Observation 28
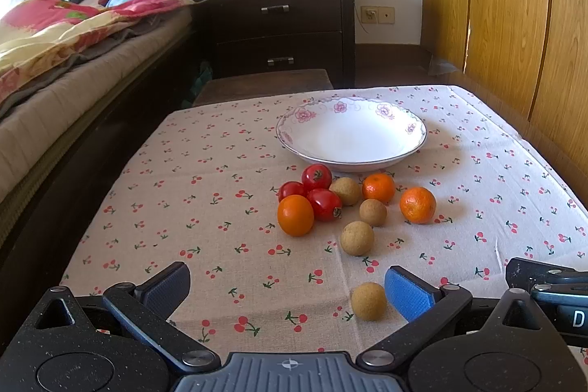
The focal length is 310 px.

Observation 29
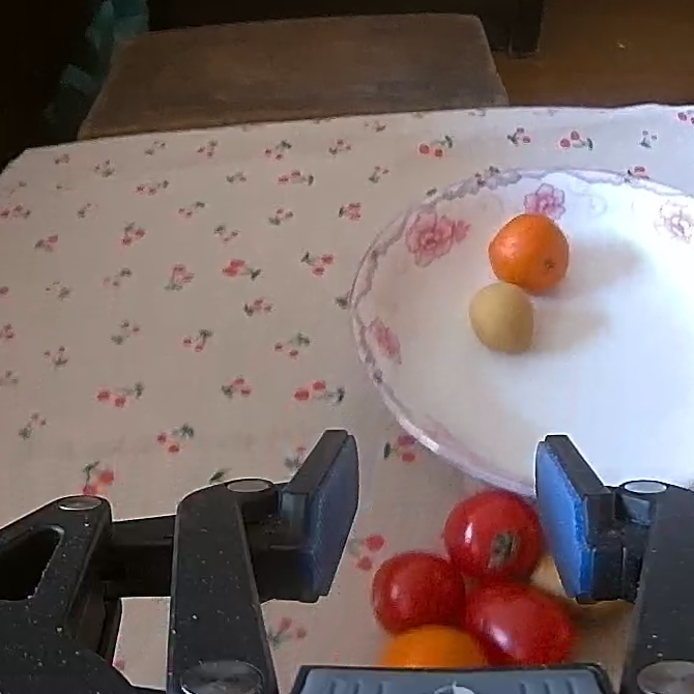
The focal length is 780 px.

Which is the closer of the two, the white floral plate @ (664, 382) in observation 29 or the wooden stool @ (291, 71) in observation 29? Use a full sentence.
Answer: Between the white floral plate @ (664, 382) in observation 29 and the wooden stool @ (291, 71) in observation 29, the one more in the foreground is the white floral plate.
